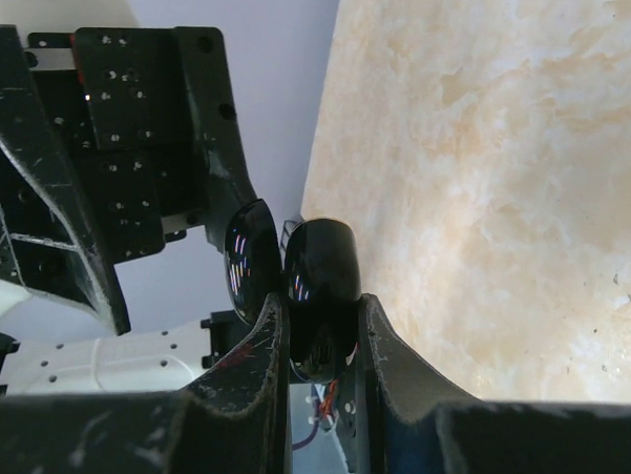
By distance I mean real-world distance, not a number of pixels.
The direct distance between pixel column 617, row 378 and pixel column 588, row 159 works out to 11.5 centimeters.
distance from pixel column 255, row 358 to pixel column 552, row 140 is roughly 24.2 centimeters
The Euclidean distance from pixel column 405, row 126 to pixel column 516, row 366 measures 24.2 centimeters.
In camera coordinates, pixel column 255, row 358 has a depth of 9.2 centimeters.
